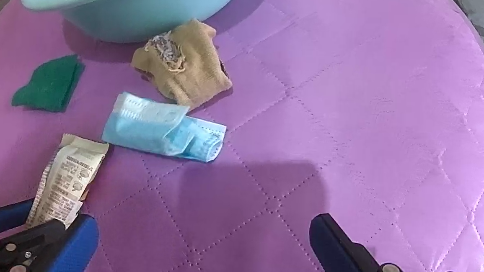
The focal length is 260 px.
The blue face mask would linger in the frame longest under a pan in which direction, left or right? Left.
If a level laser beam moves downward across the image from its top, which of the blue face mask or the tan sock at [185, 65] does it cross first? The tan sock.
For someone facing the lens head-on, which arm, right or left, could reach the blue face mask without crossing their body? Right.
